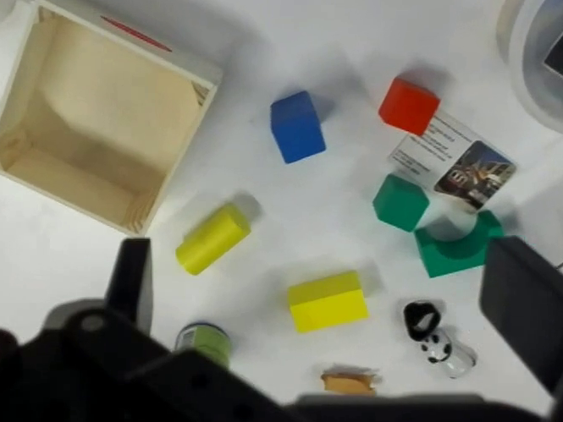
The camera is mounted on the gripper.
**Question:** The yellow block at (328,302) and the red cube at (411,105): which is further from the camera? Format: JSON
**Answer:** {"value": "yellow block"}

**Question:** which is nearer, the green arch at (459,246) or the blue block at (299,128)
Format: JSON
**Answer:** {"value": "blue block"}

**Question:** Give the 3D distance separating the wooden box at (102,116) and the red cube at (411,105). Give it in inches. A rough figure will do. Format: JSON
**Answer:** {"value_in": 9}

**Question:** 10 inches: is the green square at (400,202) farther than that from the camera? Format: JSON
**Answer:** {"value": true}

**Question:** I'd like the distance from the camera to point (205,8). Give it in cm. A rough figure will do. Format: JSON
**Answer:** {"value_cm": 44}

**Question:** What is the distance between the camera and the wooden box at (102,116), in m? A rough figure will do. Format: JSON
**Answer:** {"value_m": 0.48}

